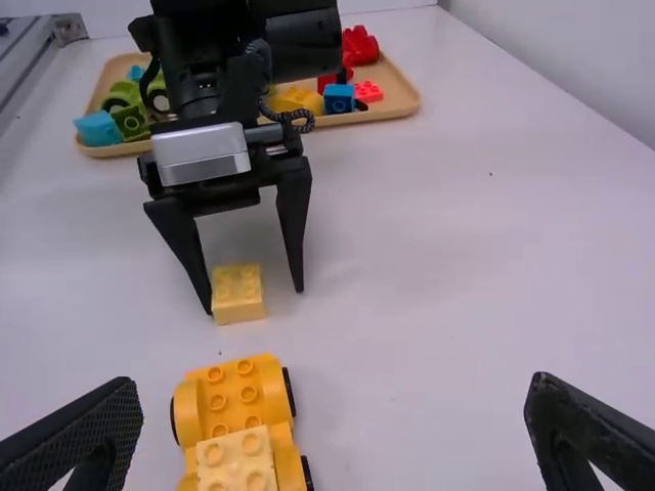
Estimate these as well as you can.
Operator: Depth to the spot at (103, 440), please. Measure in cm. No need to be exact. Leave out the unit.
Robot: 8
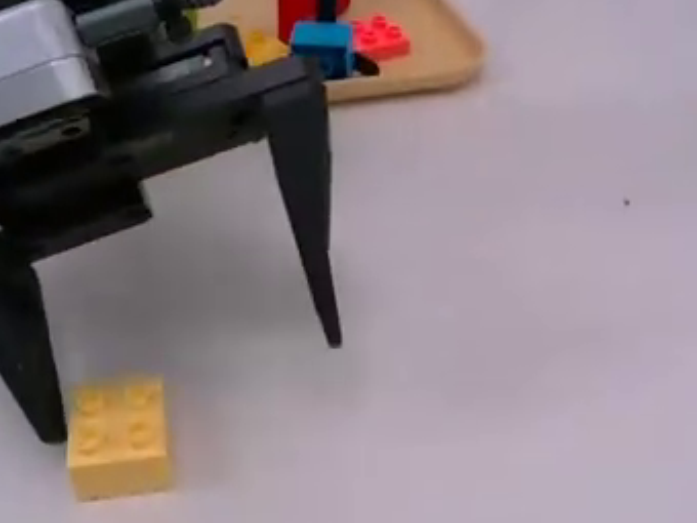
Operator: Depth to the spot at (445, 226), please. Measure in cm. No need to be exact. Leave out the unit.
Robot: 37
